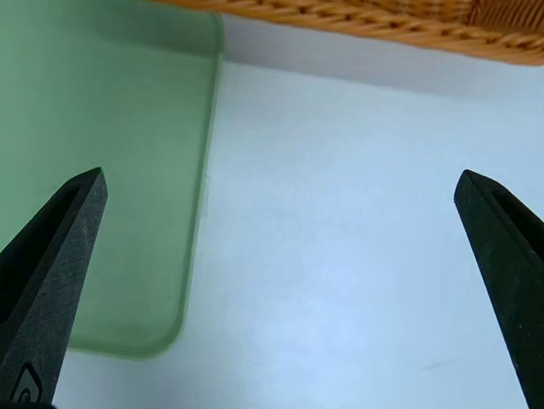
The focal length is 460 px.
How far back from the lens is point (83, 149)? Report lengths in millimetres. Roughly 330mm
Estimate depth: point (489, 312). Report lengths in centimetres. Roughly 36.9cm
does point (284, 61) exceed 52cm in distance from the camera No
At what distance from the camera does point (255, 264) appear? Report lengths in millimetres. Roughly 349mm
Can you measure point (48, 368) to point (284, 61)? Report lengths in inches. Roughly 11.9in
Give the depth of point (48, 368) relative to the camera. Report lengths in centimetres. Roughly 8.0cm
